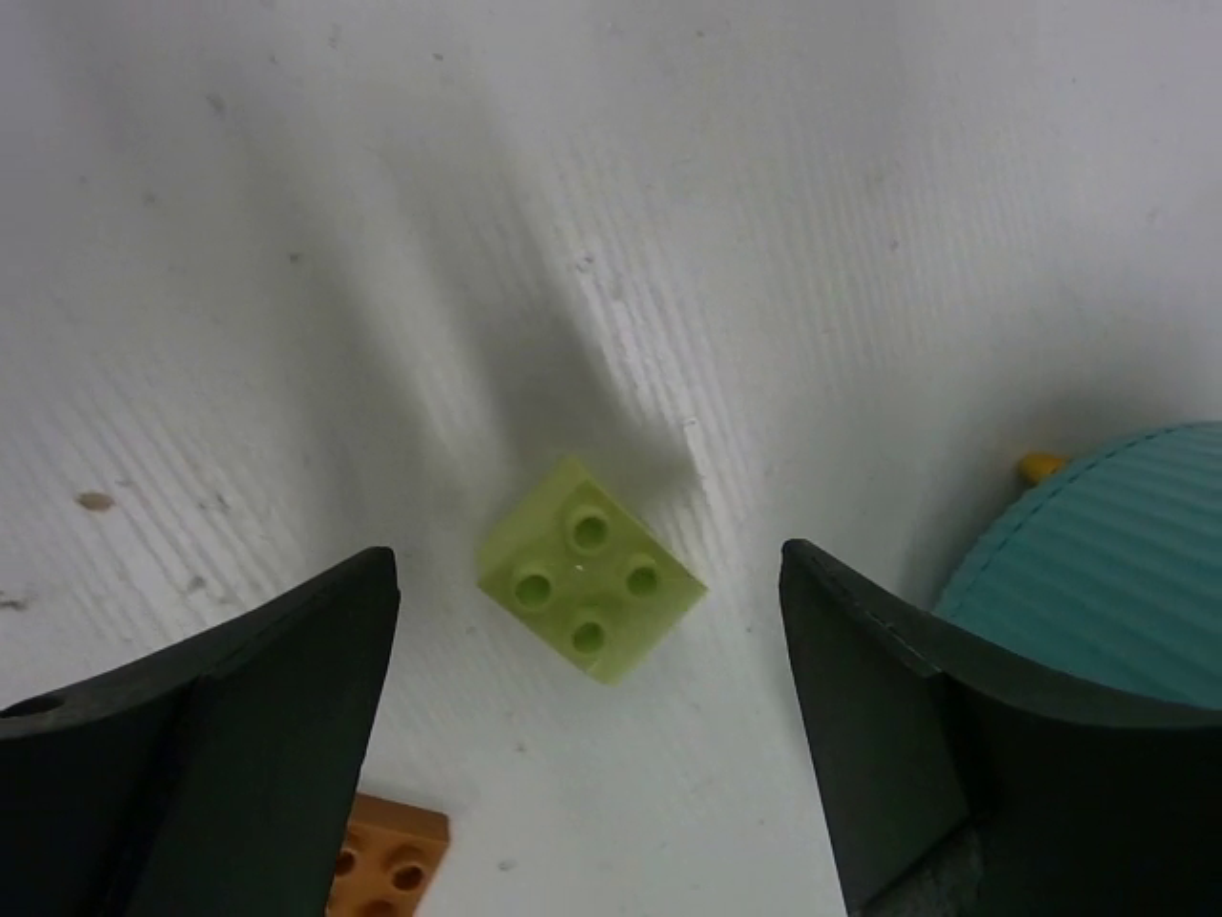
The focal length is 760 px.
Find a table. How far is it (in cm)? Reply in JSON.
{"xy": [802, 211], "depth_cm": 16.5}
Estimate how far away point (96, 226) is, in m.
0.134
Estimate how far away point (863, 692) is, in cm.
9.9
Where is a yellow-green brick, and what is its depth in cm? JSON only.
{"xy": [589, 593], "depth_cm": 15.5}
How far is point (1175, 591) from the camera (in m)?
0.135
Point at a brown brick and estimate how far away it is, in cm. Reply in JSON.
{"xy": [392, 858], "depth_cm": 17.2}
